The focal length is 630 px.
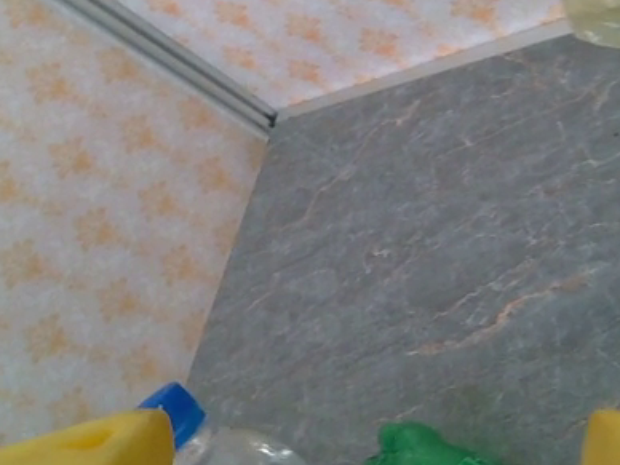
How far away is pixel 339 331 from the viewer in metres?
0.633

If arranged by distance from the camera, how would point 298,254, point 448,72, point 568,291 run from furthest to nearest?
point 298,254, point 448,72, point 568,291

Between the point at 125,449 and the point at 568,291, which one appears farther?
the point at 568,291

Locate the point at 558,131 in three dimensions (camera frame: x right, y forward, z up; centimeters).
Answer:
(21.7, 52.2, 8.8)

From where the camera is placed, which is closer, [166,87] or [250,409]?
[250,409]

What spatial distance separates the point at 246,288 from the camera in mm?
793

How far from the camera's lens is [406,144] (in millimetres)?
674

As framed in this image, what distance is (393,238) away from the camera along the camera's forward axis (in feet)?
2.062

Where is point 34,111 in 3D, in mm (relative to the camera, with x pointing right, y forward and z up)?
(-332, 787, 148)

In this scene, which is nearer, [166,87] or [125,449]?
[125,449]

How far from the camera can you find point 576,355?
1.418 feet

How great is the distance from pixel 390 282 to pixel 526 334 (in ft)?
0.542

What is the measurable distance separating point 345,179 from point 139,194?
11.87 inches

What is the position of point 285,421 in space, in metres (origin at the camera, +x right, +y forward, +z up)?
(-0.023, 0.639, -0.188)

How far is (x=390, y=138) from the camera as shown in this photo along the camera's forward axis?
700 millimetres

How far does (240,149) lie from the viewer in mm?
969

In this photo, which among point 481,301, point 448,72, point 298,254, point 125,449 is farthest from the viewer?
point 298,254

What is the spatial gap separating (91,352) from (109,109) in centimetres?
31.2

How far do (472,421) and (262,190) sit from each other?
18.93 inches

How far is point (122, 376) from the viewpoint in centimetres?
83.8

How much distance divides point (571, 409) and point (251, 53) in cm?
62.2

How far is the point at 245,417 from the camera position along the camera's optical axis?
68.9cm

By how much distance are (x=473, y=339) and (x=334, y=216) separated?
26.0 cm
